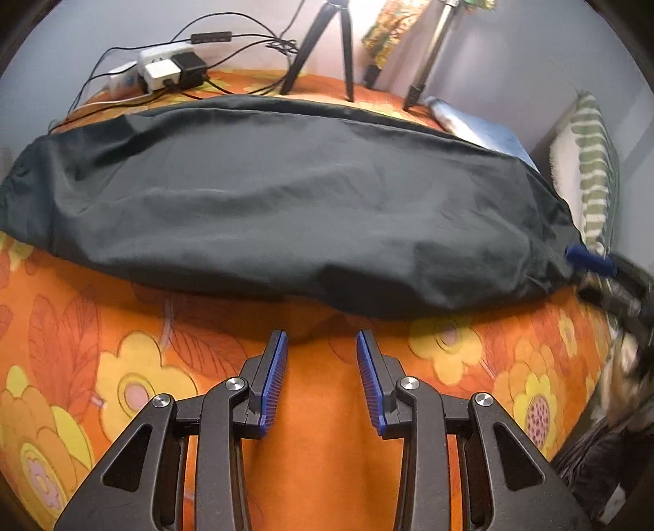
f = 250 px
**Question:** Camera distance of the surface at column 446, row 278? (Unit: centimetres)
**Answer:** Around 14.6 centimetres.

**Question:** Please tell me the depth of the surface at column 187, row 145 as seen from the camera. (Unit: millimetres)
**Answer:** Estimated at 177 millimetres.

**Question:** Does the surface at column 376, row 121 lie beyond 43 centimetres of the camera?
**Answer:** Nope.

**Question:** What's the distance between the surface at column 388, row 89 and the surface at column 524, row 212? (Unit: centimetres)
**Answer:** About 34.3 centimetres apart.

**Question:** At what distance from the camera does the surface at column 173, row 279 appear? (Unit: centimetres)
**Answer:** Around 10.9 centimetres.

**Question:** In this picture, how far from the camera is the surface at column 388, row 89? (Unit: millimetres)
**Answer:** Its depth is about 389 millimetres.

